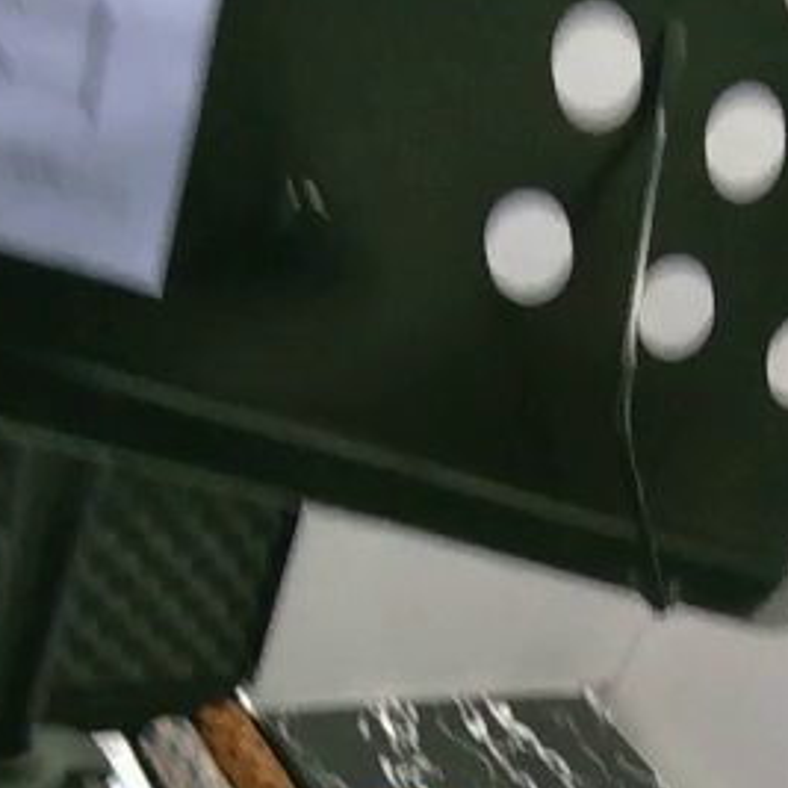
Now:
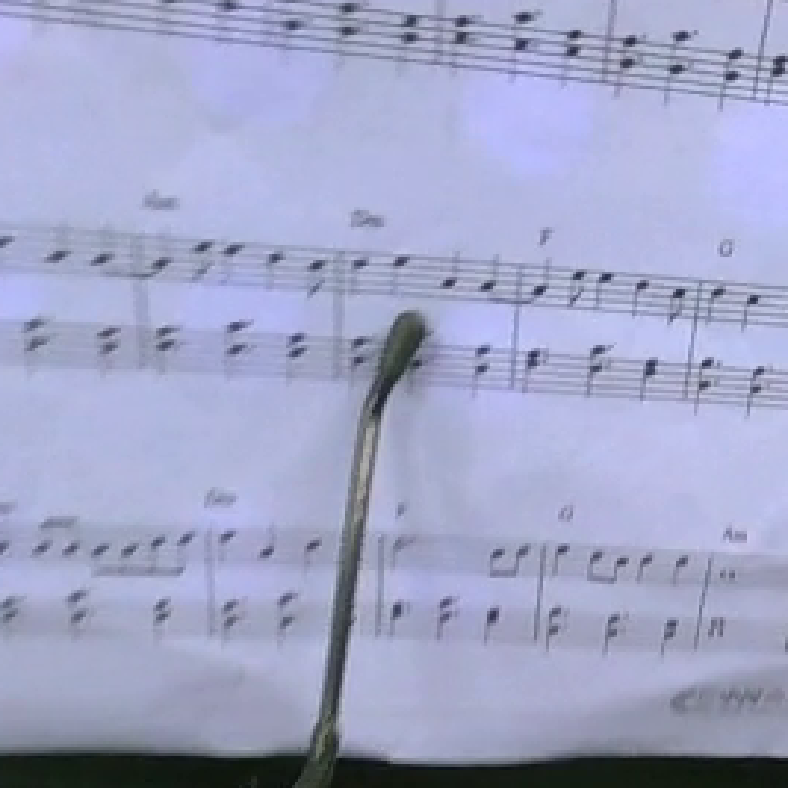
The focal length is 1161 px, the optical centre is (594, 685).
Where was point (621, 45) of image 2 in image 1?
out of view
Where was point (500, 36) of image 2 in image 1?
out of view
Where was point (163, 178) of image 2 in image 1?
out of view
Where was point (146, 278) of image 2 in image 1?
out of view
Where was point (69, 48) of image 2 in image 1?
out of view
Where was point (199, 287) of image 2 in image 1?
out of view
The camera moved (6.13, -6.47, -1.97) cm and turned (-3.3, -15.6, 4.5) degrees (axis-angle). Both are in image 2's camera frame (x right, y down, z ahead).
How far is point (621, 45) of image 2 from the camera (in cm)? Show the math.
Same point in image 1: out of view, so can't triangulate
Estimated depth ~ 18.5 cm
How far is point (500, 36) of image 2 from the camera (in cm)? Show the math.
Same point in image 1: out of view, so can't triangulate
Estimated depth ~ 18.1 cm
